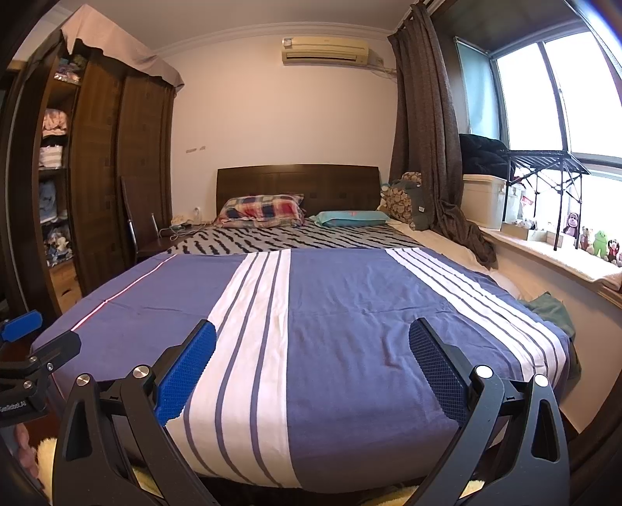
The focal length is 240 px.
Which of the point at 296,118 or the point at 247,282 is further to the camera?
the point at 296,118

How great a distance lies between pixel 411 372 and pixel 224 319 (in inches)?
16.62

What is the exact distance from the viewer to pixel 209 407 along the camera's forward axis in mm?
279

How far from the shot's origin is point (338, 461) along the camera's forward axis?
0.24 meters

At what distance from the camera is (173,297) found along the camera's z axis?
626 millimetres

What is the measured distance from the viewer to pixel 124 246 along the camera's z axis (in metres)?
1.41

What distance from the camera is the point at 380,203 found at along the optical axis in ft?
6.76

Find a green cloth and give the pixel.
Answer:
(552, 308)

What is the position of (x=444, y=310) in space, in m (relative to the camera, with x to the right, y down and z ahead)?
(0.353, 0.141, 0.548)

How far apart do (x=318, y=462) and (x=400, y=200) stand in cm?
183.3

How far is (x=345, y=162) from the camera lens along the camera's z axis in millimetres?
2057

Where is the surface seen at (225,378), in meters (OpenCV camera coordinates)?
(-0.139, 0.200, 0.337)

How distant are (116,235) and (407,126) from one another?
2582 millimetres

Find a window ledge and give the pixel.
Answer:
[552,257]

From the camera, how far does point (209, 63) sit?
1.69 metres

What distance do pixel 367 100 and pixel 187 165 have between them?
1847 mm

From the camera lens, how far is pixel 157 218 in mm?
1863

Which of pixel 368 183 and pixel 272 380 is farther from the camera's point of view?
pixel 368 183
